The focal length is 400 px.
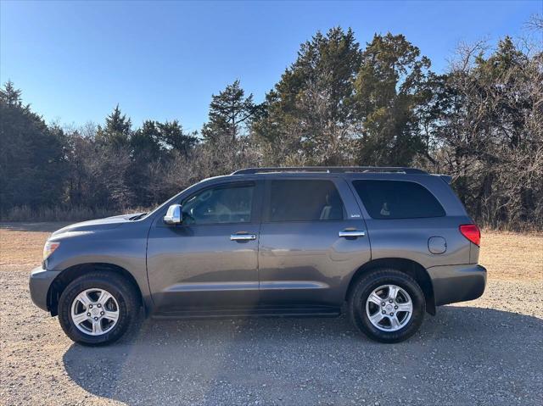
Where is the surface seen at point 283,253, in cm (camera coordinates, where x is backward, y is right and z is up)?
(-440, 14, -56)

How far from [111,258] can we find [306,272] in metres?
2.17

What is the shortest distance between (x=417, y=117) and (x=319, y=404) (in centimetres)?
2223

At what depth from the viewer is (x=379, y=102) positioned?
24.2 m

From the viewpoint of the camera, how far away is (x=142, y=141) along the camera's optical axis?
3950cm

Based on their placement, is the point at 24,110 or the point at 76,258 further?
the point at 24,110

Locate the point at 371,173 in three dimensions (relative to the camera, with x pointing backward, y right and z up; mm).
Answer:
(-4820, 1214, 362)

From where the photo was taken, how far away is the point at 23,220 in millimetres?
28188

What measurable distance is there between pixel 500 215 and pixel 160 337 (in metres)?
18.2

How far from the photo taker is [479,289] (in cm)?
451

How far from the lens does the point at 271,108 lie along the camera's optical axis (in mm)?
33906

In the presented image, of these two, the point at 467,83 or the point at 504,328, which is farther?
the point at 467,83

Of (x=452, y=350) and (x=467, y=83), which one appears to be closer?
(x=452, y=350)

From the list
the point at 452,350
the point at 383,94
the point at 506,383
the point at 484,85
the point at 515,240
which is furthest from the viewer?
the point at 383,94

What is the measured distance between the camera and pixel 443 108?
21.7 metres

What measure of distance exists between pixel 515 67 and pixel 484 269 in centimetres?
1646

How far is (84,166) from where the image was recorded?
3247 centimetres

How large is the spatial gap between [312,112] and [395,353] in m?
24.1

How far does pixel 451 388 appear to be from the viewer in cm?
349

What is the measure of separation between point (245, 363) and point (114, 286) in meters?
1.66

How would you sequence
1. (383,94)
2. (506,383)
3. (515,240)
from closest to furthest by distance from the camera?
(506,383) → (515,240) → (383,94)

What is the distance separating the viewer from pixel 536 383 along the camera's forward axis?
3584mm

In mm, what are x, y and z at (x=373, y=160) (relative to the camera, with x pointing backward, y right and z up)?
(-24031, 6206, 2575)
